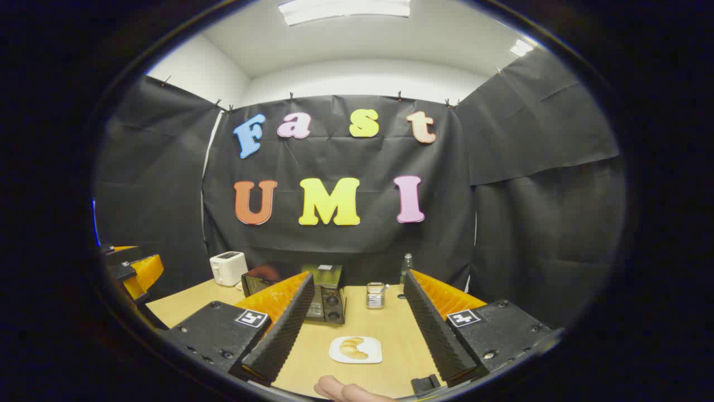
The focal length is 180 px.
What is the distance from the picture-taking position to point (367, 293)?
2.105 ft

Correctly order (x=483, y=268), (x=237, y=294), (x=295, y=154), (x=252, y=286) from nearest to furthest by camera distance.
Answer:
(x=252, y=286) < (x=237, y=294) < (x=483, y=268) < (x=295, y=154)

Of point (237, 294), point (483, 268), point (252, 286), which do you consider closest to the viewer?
point (252, 286)

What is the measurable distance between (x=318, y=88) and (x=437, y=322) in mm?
1698

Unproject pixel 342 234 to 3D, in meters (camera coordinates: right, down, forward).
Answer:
(-0.096, 0.188, 0.993)

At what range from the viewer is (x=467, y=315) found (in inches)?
2.47

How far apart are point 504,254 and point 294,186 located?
4.189ft

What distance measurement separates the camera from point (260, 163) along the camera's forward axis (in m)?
1.021

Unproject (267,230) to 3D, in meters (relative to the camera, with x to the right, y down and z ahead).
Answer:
(-0.553, 0.174, 0.969)

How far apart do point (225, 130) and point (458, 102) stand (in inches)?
70.83

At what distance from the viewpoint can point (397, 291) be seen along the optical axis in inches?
29.95

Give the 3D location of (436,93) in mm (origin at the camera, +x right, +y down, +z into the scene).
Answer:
(667, -1095, 1150)

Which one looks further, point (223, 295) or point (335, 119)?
point (335, 119)

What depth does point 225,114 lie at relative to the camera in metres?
0.913

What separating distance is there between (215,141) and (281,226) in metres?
0.881

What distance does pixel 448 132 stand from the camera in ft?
3.434

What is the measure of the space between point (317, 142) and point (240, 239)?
0.855 m

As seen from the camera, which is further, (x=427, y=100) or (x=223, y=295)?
(x=427, y=100)

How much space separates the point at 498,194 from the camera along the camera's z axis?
2.484 ft

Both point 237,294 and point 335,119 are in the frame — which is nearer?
point 237,294

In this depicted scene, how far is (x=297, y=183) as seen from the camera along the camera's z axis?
40.56 inches

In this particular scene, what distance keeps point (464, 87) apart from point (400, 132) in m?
1.110

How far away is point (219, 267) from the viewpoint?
607 mm
